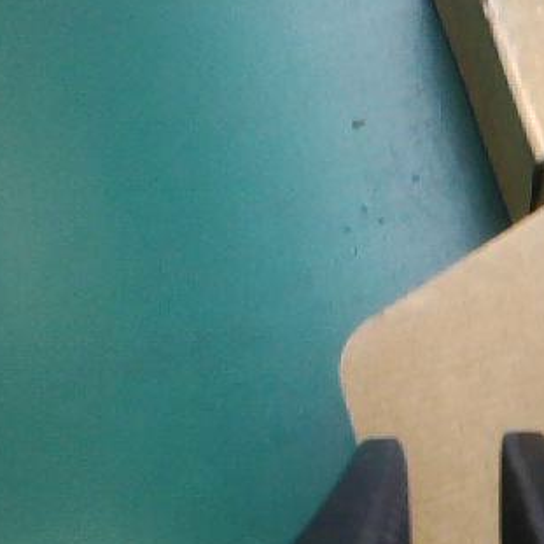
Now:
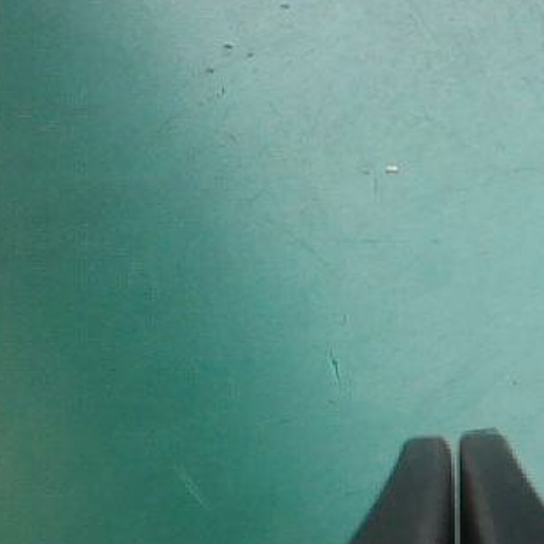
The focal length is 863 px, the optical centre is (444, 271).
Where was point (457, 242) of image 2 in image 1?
hidden
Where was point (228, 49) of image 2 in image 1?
[361, 230]
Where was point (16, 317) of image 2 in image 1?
[180, 445]
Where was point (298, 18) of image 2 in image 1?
[420, 210]
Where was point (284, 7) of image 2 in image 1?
[411, 197]
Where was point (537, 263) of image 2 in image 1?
out of view
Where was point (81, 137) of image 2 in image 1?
[238, 290]
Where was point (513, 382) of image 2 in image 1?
out of view
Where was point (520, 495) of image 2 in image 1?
on the gripper
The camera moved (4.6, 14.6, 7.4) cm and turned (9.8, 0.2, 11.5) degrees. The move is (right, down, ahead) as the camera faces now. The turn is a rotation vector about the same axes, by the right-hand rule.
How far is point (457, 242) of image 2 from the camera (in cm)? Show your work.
Match in image 1: hidden, so can't triangulate
Estimated depth ≈ 28.6 cm
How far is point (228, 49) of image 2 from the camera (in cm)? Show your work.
Match in image 1: (361, 230)
Lens distortion: small
Without the rotation = (361, 230) rotated by (-9.8, -0.2, -11.5) degrees = (366, 395)
Shift in y = 395 - 49 = 346 px
Pixels from centre = 395 - 271 = 124 px
Depth = (focal length × move down - pixels from centre × move ahead) / shift = (863 × 14.6 - 124 × 7.4) / 346 = (12599.8 - 917.6) / 346 = 11682.2 / 346 = 33.8 cm
